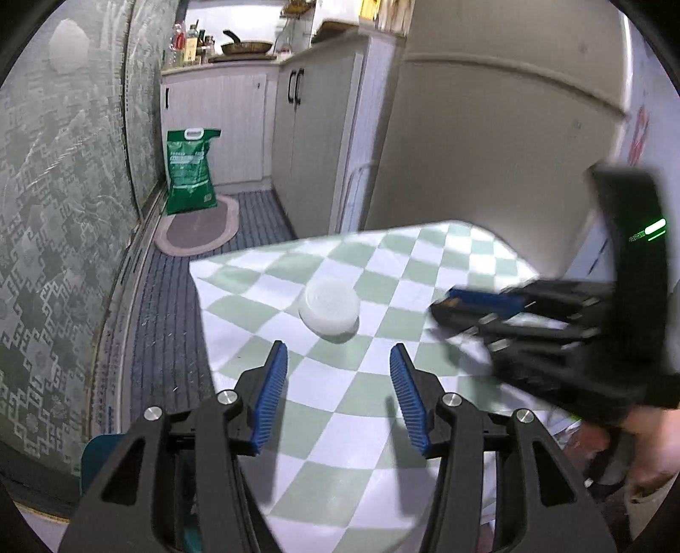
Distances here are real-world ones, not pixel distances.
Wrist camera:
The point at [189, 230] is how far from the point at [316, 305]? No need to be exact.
Around 1057 millimetres, point to point.

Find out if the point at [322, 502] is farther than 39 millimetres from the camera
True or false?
true

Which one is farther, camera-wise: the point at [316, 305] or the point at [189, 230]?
The point at [189, 230], I'd say.

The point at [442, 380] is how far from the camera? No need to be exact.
That's 136 millimetres.

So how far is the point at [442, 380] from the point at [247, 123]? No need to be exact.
roughly 1350 millimetres

